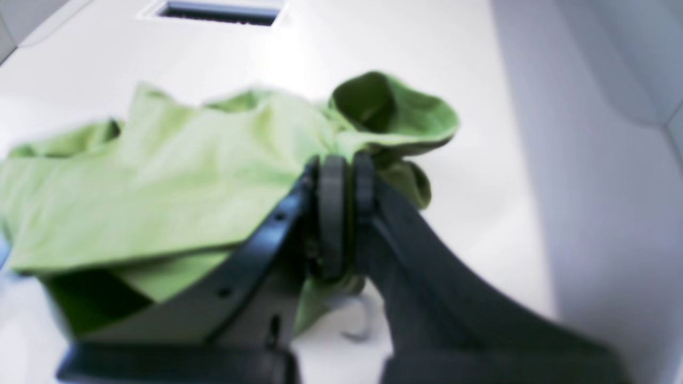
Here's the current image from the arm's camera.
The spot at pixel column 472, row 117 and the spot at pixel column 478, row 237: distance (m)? about 0.146 metres
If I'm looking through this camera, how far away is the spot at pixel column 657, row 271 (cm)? about 22.9 centimetres
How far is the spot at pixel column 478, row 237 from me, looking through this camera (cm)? about 24.4 centimetres
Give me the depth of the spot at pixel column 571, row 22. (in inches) about 16.9 inches
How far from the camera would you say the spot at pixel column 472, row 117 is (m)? about 0.321 metres
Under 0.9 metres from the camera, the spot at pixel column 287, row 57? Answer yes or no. yes
